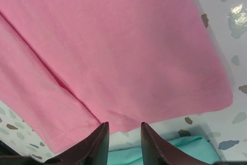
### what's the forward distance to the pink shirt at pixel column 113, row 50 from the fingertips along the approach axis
The pink shirt at pixel column 113, row 50: 54 mm.

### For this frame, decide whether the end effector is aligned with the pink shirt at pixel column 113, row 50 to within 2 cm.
No

